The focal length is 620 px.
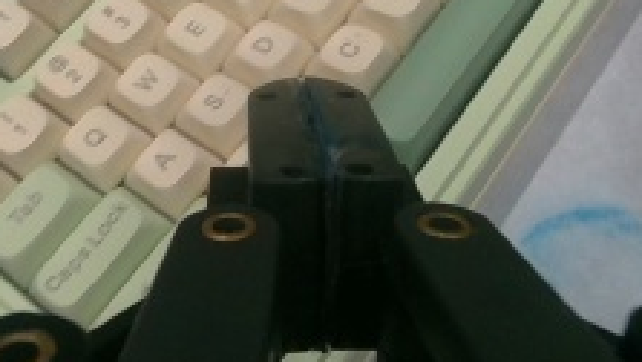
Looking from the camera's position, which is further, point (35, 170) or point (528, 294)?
point (35, 170)

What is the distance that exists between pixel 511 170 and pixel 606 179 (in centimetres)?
2.2

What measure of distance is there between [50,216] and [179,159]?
32 mm

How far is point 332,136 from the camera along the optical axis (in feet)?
0.310

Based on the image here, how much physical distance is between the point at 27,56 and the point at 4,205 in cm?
4.6

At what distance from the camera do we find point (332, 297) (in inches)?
3.48

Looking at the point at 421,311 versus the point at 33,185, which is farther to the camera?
the point at 33,185

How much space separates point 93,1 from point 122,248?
79 millimetres

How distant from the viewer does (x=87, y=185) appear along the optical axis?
0.479 ft

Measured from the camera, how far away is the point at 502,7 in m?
0.152

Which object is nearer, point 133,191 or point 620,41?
point 133,191

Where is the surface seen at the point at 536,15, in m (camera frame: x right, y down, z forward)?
(0.053, -0.041, 0.157)

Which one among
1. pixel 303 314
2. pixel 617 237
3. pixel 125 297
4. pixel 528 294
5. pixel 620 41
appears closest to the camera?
pixel 528 294

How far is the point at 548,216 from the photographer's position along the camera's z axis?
6.18 inches

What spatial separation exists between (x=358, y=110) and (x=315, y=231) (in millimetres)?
26

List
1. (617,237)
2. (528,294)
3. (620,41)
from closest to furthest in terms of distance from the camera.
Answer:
1. (528,294)
2. (617,237)
3. (620,41)

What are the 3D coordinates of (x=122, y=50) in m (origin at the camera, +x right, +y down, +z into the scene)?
(-0.051, -0.034, 0.156)

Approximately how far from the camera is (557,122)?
0.167 m

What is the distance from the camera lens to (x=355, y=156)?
0.089m

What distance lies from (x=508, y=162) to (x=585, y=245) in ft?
0.090

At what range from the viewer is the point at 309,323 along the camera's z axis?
0.090 meters

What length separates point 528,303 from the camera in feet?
0.217

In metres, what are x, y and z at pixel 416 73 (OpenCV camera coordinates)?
(0.022, -0.025, 0.146)
